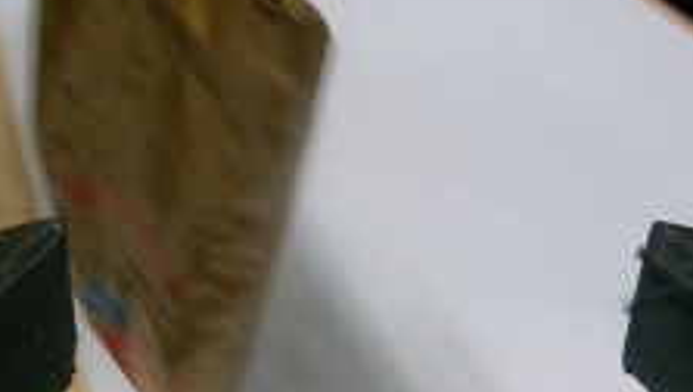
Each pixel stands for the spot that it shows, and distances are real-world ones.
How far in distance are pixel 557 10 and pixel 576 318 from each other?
303 millimetres

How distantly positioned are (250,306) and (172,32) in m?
0.060

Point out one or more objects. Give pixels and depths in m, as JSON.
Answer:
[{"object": "packet", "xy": [178, 191], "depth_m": 0.130}]

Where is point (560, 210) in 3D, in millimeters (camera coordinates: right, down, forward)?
(125, 9, 411)

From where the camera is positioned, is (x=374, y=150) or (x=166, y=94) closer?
(x=166, y=94)

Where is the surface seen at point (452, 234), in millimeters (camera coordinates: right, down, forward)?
(59, 22, 390)

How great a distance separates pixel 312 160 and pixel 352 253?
76 millimetres

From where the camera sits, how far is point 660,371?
8.7 centimetres

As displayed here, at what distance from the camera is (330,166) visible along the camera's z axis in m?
0.419

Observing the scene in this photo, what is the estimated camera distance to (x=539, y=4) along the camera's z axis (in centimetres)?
57.1

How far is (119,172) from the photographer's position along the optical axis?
14.3 centimetres

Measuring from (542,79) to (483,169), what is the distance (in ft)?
0.365

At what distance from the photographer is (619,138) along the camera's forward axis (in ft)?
1.516

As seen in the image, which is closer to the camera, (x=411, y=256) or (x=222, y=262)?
(x=222, y=262)

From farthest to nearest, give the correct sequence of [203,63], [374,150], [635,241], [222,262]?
[374,150], [635,241], [222,262], [203,63]

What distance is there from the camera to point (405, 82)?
0.485 m

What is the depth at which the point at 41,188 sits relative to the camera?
1.283 ft

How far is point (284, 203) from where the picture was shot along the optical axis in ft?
0.386
